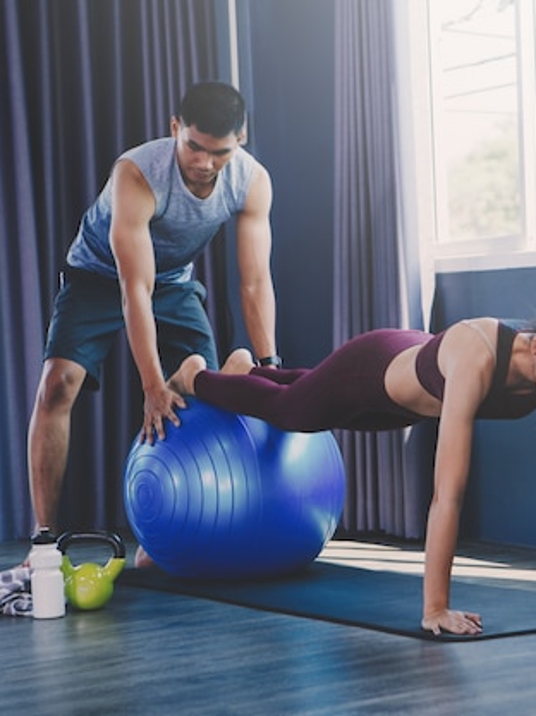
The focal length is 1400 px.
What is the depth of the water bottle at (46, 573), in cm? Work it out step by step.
Edges: (42, 527), (50, 619)
True span ≈ 22.9 cm
Span in pixels = √((50 - 42)² + (619 - 527)²) = 92 px
Distance from the camera = focal length · true span / span in pixels = 1400 · 22.9 / 92 = 348.5 cm
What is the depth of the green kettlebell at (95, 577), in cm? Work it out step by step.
Edges: (91, 532), (91, 610)
True span ≈ 20.0 cm
Span in pixels = 610 - 532 = 78 px
Distance from the camera = focal length · true span / span in pixels = 1400 · 20.0 / 78 = 359.0 cm
